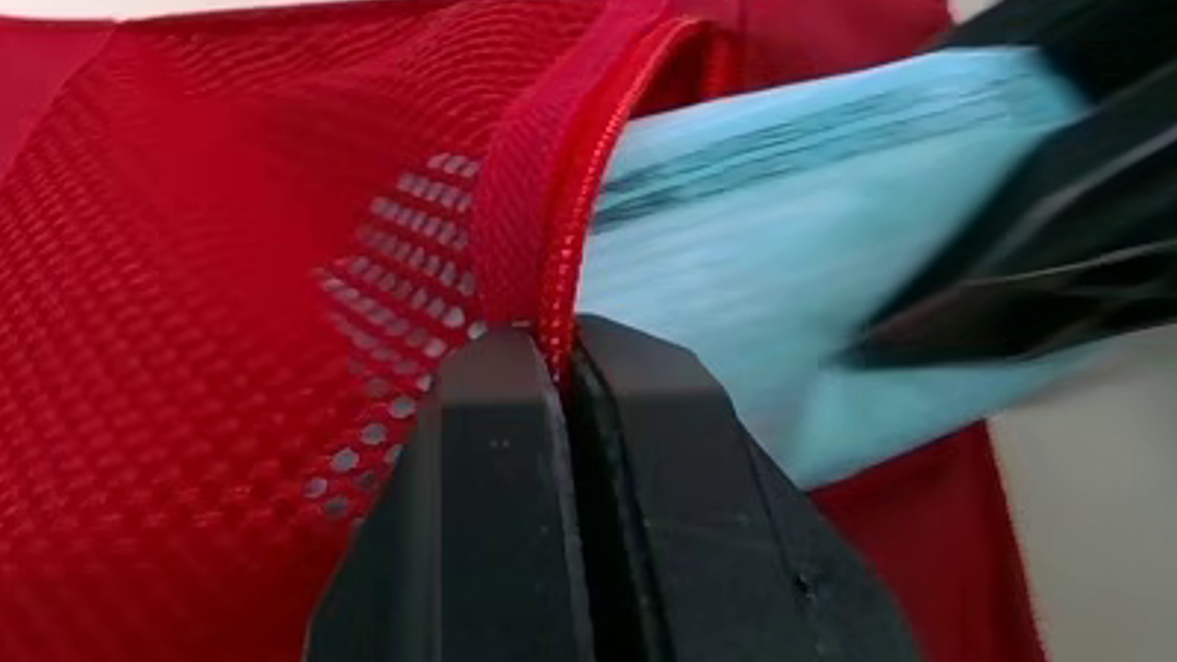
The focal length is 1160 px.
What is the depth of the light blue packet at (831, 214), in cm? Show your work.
Real size ≈ 4.4 cm
Endpoints: (802, 82), (887, 458)
Size in the image = √((887 − 802)² + (458 − 82)²) = 385 px
Depth = focal length × real size ÷ size in the image = 1160 × 4.4 ÷ 385 = 13.3 cm
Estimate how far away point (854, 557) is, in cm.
6.6
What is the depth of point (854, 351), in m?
0.12
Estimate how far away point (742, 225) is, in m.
0.12
